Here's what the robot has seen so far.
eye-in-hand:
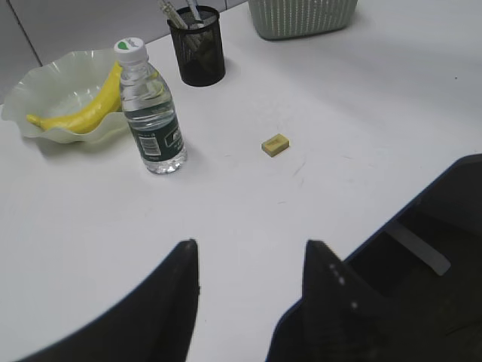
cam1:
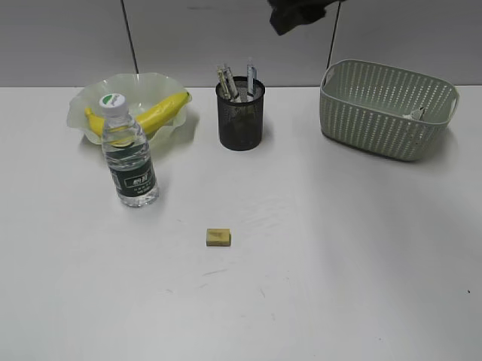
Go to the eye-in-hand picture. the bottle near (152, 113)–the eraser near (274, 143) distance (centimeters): 16.6
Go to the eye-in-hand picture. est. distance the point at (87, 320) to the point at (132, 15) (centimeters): 54.6
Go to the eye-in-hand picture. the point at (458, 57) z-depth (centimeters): 61.6
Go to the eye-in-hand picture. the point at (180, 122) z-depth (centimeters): 55.9
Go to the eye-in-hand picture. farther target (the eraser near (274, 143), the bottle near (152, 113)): eraser
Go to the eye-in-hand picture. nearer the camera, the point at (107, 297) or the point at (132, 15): point at (107, 297)
